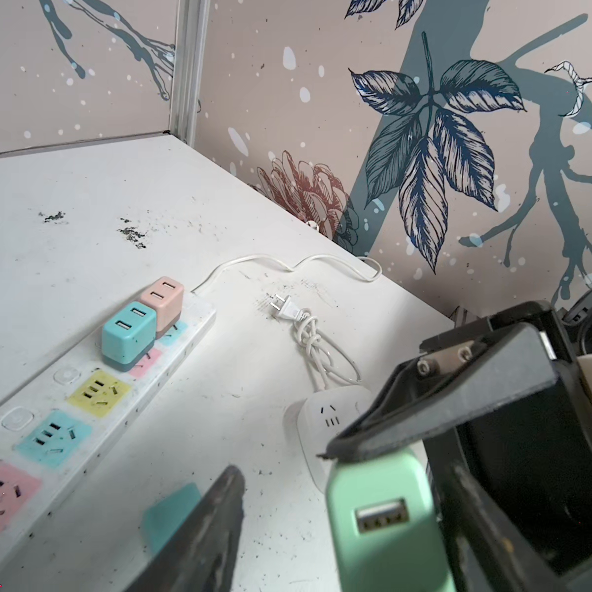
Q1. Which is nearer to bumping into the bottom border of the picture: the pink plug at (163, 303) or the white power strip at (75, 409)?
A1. the white power strip

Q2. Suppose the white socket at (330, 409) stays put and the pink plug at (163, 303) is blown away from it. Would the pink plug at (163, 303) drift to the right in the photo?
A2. no

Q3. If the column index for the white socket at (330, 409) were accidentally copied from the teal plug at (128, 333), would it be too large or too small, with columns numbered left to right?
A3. too small

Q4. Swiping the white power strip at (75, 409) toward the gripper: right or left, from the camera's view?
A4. right

